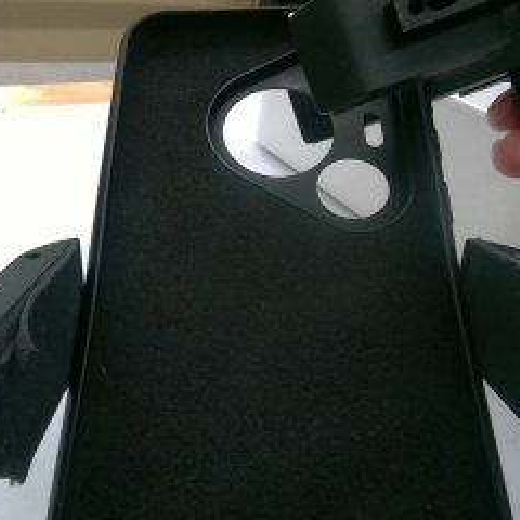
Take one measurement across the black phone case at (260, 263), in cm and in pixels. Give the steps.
Actual size: about 7.1 cm
Edge pixels: (91, 262), (455, 265)
Apparent size = sqrt((455 - 91)^2 + (265 - 262)^2) = 364 px
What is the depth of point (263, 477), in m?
0.074
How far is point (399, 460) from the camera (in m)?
0.075
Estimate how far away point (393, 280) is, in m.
0.089
